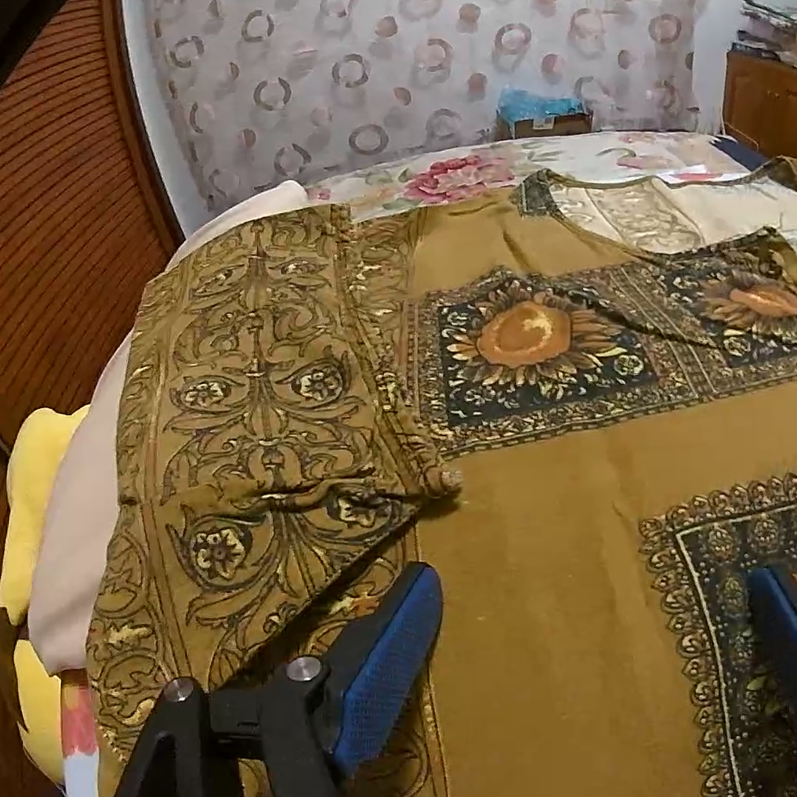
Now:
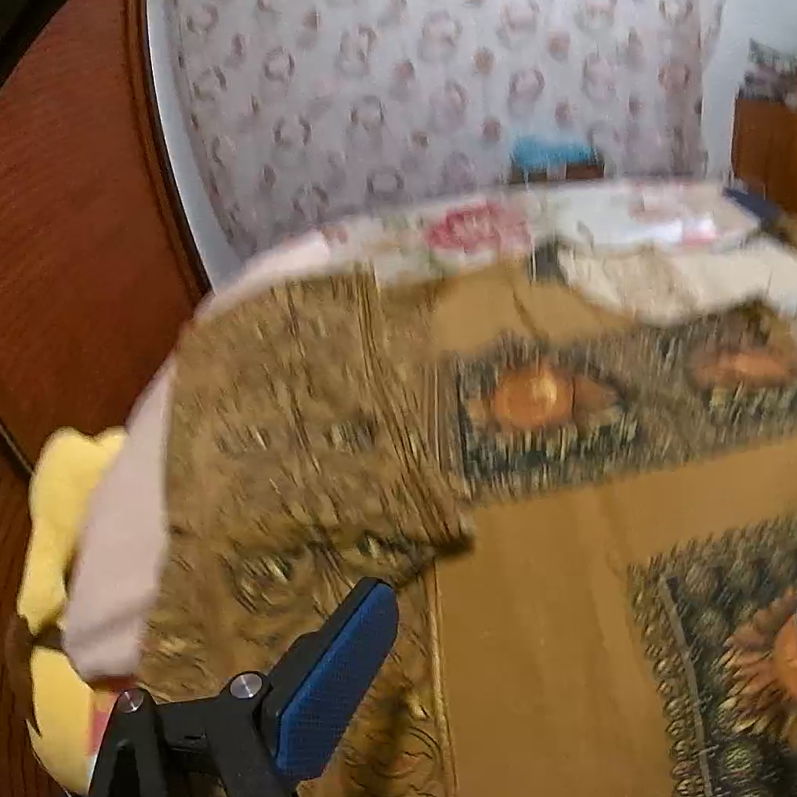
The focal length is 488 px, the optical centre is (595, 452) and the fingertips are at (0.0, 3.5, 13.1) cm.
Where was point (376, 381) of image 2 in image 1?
[350, 321]
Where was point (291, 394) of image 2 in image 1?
[256, 341]
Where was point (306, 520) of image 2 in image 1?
[267, 480]
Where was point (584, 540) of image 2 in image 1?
[589, 490]
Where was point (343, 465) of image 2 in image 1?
[311, 416]
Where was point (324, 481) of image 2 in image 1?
[289, 435]
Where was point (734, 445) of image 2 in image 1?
[753, 383]
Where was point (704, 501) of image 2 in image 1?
[724, 446]
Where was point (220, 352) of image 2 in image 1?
[180, 301]
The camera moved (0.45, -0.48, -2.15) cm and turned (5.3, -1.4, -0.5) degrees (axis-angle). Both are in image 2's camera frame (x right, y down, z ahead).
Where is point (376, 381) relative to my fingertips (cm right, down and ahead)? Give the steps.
Match in image 1: (350, 321)
Lens distortion: too large to triangulate
Estimated depth ≈ 19.4 cm
Right of the camera ≈ -9.5 cm
Down from the camera ≈ -3.1 cm
Offset = (right, down, depth) − fingertips = (-9.5, -3.1, 19.4) − (0.0, 3.5, 13.1) = (-9.5, -6.6, 6.3) cm
Between the fingers? no
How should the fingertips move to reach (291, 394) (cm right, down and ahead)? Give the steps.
Match in image 1: (256, 341)
Lens distortion: too large to triangulate
Estimated depth ≈ 17.0 cm
Right of the camera ≈ -12.4 cm
Down from the camera ≈ -2.4 cm
Offset = (right, down, depth) − fingertips = (-12.4, -2.4, 17.0) − (0.0, 3.5, 13.1) = (-12.4, -5.9, 3.9) cm
Between the fingers? no
